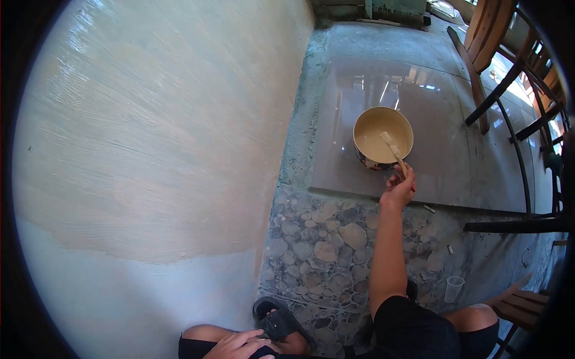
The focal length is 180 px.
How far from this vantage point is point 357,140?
0.622 meters

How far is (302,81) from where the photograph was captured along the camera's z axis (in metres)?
0.728

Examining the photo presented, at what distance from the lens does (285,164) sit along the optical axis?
2.168 ft

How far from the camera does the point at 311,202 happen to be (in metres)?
0.604

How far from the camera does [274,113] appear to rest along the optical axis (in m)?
0.557

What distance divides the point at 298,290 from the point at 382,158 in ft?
1.855

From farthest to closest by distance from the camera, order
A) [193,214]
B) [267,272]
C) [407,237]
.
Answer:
[267,272]
[407,237]
[193,214]

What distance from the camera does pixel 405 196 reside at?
14.88 inches

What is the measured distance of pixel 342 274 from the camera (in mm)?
525

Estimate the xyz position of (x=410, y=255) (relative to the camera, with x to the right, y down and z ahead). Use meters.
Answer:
(0.384, 0.268, 0.475)

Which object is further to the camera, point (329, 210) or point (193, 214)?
point (329, 210)

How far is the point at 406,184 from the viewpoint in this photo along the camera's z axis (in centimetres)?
38.1

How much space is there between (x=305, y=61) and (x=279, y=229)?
74.5cm

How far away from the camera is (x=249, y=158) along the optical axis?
461 millimetres

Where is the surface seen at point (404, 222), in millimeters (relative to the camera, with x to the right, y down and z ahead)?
(357, 156, 506)

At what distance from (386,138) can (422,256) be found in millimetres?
414

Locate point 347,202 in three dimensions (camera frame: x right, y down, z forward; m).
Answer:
(0.171, 0.090, 0.577)

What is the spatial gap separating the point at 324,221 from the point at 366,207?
0.144 metres

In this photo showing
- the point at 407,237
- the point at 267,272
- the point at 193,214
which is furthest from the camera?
the point at 267,272

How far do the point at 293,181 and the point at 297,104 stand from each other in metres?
0.309

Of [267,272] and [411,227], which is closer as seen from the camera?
[411,227]

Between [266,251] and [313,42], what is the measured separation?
0.996 meters
